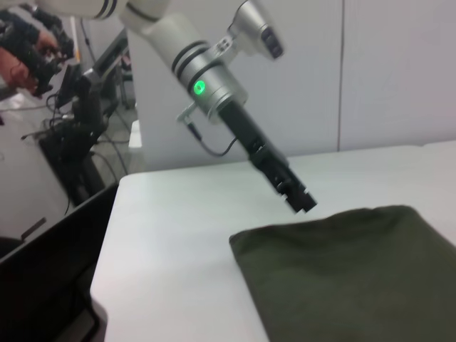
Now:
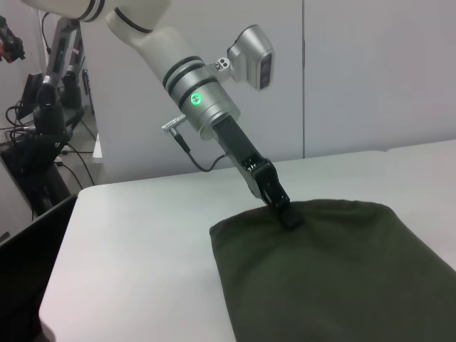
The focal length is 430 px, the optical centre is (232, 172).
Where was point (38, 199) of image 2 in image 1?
[74, 187]
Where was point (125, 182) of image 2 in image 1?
[163, 171]
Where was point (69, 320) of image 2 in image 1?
[118, 299]
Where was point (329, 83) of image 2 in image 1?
[368, 76]
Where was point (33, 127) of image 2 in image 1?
[72, 116]
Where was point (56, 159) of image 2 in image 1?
[91, 148]
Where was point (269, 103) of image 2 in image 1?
[306, 96]
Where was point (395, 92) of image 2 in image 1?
[435, 87]
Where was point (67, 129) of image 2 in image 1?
[103, 118]
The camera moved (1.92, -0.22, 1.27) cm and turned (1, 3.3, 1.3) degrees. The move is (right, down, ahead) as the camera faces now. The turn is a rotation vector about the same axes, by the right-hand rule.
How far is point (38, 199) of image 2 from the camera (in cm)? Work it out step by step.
Same point in image 1: (74, 187)
Lens distortion: small
Without the rotation = (74, 187) rotated by (-1, -3.3, -1.3) degrees = (46, 199)
Disparity in x = 46 − 38 = 8 px, too small to triangulate
Depth by eye ≈ 170.4 cm
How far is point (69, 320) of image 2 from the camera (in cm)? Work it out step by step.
Same point in image 1: (118, 299)
Lens distortion: small
Without the rotation = (118, 299) rotated by (-1, -3.3, -1.3) degrees = (93, 312)
Disparity in x = 93 − 69 = 24 px
Pixels from centre = 93 − 232 = -139 px
Depth = (focal length × move right − pixels from centre × move ahead) / disparity = (430 × 1.92 − (-139) × 1.27) / 24 = (825.6 − (-176.53)) / 24 = 1002.13 / 24 = 41.8 cm
